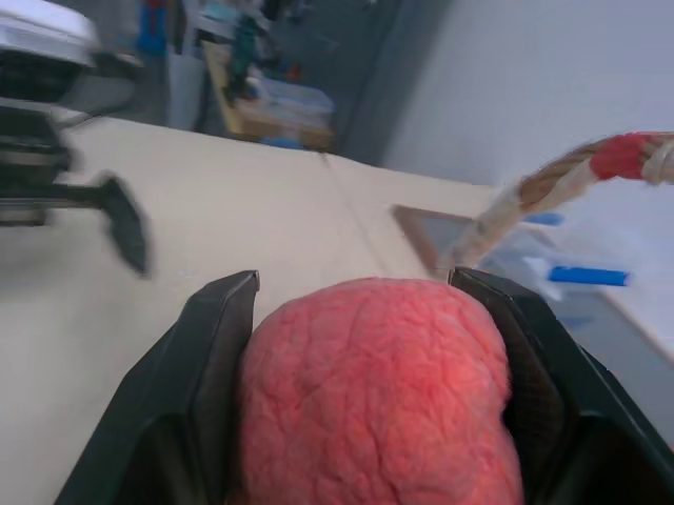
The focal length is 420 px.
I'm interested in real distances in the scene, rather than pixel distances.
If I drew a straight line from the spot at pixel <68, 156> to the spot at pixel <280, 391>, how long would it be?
Approx. 20.1 centimetres

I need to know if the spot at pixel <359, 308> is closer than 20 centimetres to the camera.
Yes

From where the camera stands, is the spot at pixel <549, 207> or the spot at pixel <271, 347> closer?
The spot at pixel <271, 347>

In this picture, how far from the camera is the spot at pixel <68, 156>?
Approx. 20.5 centimetres

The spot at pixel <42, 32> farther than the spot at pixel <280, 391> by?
Approx. 9.2 centimetres

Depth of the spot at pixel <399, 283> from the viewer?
Approx. 7.5 centimetres

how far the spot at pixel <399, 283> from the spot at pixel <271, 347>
Approx. 2.5 centimetres

